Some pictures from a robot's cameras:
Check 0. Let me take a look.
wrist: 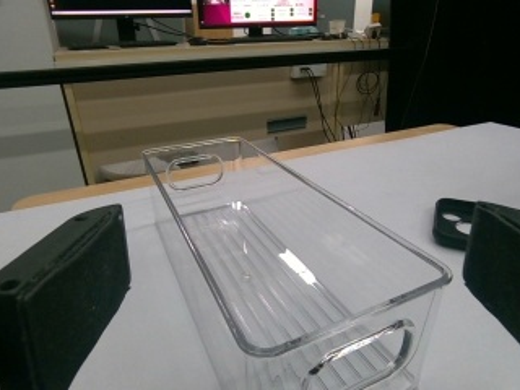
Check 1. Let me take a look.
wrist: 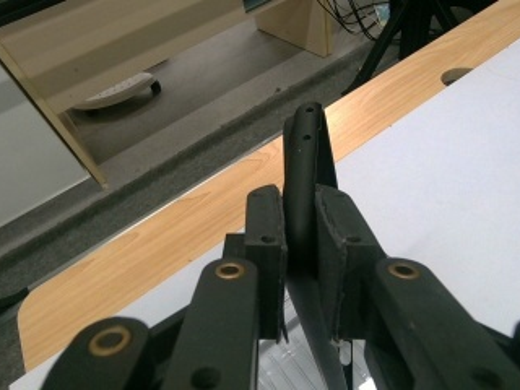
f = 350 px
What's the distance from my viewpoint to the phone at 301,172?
11.0 cm

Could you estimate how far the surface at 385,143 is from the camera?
35.6 cm

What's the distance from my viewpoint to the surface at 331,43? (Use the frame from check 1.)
173.5 cm

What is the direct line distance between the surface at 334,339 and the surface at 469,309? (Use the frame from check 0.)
15.1 cm

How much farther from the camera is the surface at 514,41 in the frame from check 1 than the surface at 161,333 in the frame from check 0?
23.9 cm

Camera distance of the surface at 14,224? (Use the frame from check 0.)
35.9 cm

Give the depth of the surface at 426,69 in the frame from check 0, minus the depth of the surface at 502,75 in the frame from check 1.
104.7 cm

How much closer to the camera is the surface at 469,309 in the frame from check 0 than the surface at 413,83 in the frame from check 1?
21.0 cm

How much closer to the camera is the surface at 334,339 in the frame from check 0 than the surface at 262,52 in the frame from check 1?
170.5 cm

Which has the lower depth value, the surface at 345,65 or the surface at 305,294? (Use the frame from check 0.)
The surface at 305,294

